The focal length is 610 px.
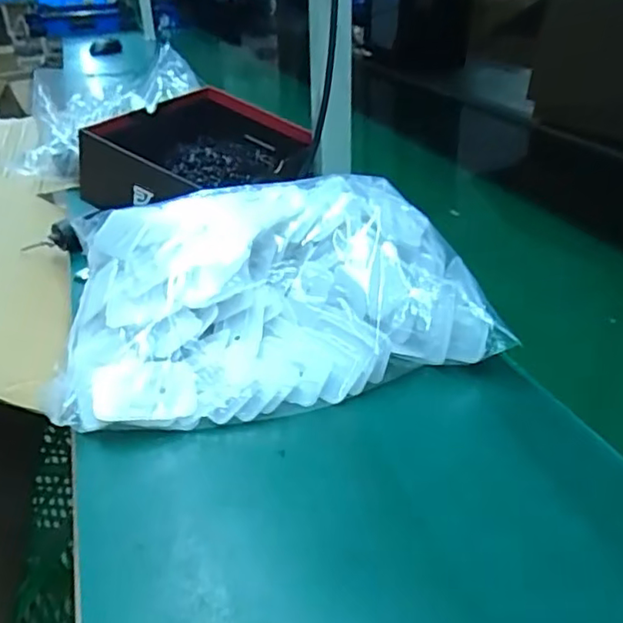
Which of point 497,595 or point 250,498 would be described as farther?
point 250,498

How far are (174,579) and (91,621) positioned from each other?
46mm

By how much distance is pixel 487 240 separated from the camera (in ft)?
2.724

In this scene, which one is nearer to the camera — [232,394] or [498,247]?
[232,394]

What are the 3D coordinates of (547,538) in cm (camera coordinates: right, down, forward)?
(13.9, 13.4, 36.0)

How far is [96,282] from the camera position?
21.12 inches

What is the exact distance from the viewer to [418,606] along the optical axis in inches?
12.86

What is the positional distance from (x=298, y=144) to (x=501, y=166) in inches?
23.41

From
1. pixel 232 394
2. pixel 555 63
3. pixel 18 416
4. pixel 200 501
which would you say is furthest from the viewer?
pixel 555 63

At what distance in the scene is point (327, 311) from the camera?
50.1cm

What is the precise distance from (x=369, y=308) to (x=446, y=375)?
83mm

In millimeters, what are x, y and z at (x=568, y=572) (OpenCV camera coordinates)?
(143, 145, 340)

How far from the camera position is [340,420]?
0.453 m

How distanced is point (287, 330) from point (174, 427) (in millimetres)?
125

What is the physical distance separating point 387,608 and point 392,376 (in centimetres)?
19.4

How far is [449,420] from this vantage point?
1.482 feet

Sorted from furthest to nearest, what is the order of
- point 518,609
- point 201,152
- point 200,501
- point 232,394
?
1. point 201,152
2. point 232,394
3. point 200,501
4. point 518,609

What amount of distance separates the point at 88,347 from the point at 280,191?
8.69 inches

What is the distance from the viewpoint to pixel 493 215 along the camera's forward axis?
2.662 feet

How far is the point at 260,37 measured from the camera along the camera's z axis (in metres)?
2.541

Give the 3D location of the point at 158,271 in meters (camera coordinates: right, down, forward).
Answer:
(-0.124, -0.032, 0.495)

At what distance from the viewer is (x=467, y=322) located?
0.489 metres

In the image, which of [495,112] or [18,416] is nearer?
[18,416]
